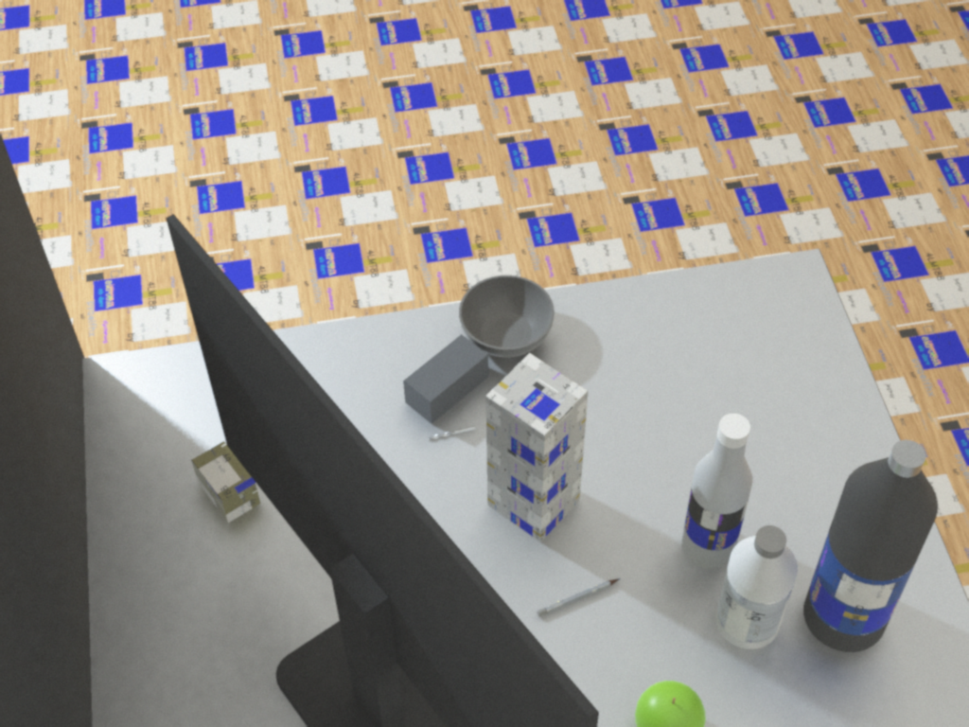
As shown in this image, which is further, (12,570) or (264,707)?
(264,707)

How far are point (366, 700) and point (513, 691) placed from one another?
1.288 feet

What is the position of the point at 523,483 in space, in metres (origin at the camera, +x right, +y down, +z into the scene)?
(0.041, 0.127, 1.567)

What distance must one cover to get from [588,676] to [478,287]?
507 millimetres

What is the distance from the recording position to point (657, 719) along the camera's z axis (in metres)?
1.448

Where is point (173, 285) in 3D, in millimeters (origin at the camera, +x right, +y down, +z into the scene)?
(-595, -149, 2838)

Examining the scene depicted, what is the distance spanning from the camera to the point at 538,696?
106.1cm

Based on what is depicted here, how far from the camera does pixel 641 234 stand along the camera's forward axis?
2903mm

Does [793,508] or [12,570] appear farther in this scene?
[793,508]

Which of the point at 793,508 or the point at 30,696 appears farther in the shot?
the point at 793,508

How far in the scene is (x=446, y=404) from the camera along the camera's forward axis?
1729mm

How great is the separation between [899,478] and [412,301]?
157.3cm

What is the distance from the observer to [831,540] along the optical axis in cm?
144.7

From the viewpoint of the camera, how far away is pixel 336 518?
4.268 feet

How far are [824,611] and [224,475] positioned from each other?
0.658m

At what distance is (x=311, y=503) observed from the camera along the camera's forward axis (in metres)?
1.351

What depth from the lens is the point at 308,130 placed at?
3086mm
